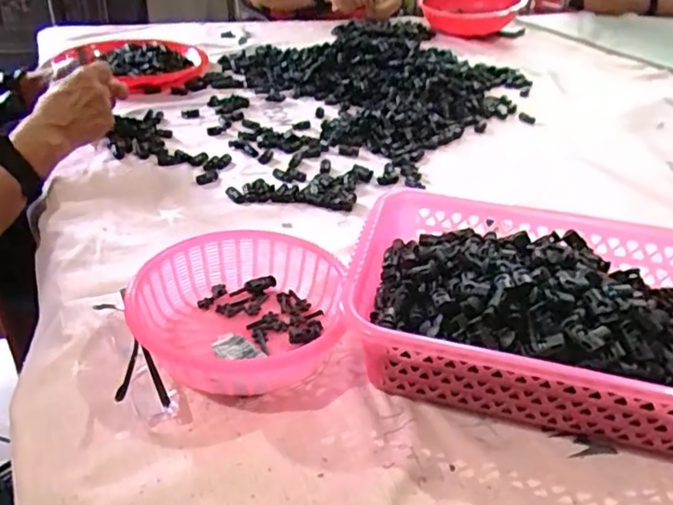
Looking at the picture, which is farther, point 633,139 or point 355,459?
point 633,139

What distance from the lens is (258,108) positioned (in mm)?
906

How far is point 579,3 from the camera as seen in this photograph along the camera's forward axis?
183.5 cm

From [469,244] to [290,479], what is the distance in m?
0.243

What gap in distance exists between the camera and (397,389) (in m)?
0.424

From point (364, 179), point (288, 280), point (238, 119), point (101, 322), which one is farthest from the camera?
point (238, 119)

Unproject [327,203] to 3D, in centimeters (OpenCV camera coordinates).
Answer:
(-1.1, -5.5, 66.8)

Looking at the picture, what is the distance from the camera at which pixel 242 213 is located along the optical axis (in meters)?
0.626

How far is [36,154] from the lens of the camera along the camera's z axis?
64.9 cm

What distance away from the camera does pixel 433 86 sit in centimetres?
93.3

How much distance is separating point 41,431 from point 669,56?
1.524m

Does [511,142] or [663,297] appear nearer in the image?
[663,297]

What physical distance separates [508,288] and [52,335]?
36.0 cm

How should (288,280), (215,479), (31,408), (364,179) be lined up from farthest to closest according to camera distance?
(364,179)
(288,280)
(31,408)
(215,479)

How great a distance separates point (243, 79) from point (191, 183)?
15.27 inches

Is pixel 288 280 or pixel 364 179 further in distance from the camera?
pixel 364 179

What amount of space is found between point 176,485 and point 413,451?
14.9 cm

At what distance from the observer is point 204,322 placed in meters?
0.483

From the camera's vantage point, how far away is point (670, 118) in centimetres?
99.0

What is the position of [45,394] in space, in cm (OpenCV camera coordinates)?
(-21.0, 10.2, 41.4)

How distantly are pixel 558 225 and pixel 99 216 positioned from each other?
0.444m

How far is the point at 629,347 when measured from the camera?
397mm

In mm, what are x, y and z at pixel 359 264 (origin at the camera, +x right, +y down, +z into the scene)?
(17, 9, 440)
